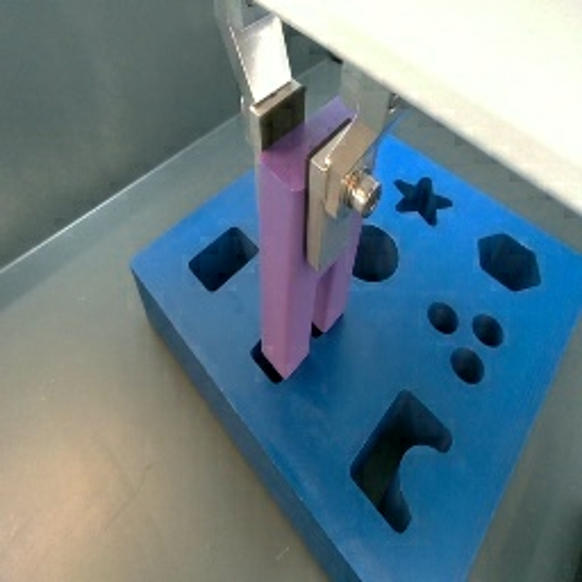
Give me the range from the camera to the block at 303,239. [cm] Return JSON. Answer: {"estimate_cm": 14.3}
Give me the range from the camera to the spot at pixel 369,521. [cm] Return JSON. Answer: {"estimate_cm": 16.0}
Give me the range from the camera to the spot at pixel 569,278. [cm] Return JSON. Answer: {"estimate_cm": 23.4}
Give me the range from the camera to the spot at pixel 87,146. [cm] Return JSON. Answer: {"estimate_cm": 32.1}
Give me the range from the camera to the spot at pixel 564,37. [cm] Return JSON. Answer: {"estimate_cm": 6.1}
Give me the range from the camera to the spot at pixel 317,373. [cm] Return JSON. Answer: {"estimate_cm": 19.7}
